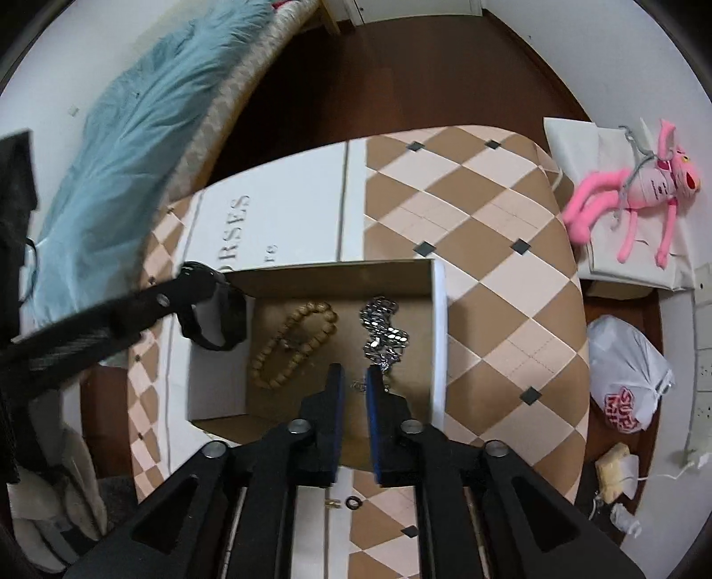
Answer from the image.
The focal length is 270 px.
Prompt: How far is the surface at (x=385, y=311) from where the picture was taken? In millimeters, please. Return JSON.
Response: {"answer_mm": 213}

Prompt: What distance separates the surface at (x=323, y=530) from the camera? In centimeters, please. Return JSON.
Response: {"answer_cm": 18.5}

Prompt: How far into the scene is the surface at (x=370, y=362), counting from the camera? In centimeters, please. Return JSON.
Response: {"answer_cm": 21.1}

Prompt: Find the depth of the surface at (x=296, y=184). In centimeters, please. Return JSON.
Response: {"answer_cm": 28.2}

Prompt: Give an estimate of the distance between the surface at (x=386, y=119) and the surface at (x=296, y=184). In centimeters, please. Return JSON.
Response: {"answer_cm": 80.0}

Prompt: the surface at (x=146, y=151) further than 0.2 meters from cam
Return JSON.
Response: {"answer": true}

